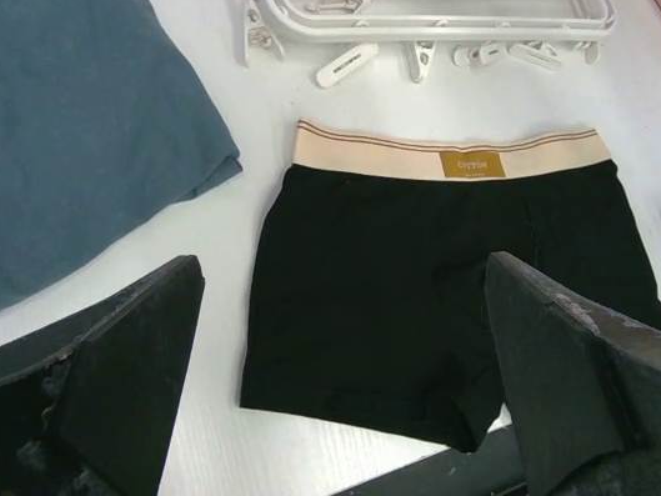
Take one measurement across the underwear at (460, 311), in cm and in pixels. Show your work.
True size: about 22.6 cm
Edges: (456, 447), (465, 146)
Size in the image = sqrt((465 - 456)^2 + (447 - 146)^2) = 301 px
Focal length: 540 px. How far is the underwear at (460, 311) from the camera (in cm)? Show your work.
Depth = focal length * true size / size in the image = 540 * 22.6 / 301 = 40.5 cm
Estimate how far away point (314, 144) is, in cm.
39.5
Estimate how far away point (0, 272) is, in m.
0.29
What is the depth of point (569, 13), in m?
0.54
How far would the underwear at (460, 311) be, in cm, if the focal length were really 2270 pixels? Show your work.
Depth = focal length * true size / size in the image = 2270 * 22.6 / 301 = 170.4 cm
